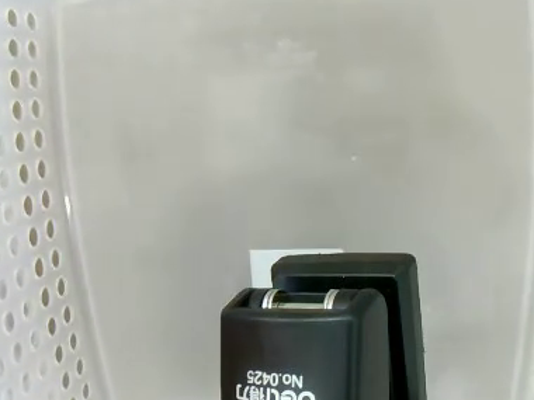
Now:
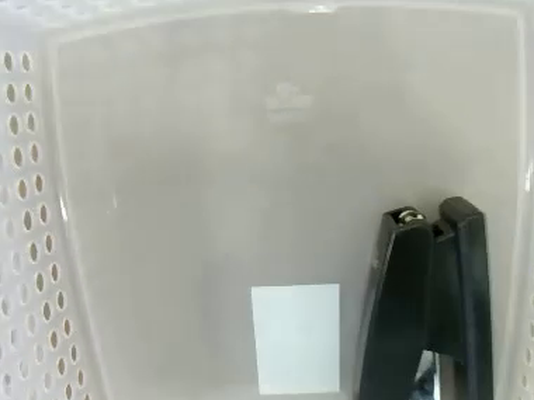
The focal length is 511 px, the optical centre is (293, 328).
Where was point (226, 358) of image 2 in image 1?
hidden
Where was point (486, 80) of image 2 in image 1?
[500, 69]
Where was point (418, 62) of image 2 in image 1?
[428, 49]
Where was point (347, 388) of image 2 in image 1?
hidden
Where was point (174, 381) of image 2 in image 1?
[174, 372]
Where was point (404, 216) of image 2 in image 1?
moved
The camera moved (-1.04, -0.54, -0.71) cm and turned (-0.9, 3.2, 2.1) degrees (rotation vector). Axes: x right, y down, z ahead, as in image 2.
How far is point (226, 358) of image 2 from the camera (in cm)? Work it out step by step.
Same point in image 1: hidden, so can't triangulate
Depth ≈ 21.6 cm
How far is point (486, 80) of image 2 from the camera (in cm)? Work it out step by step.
Same point in image 1: (500, 69)
Lens distortion: too large to triangulate
Depth ≈ 16.7 cm
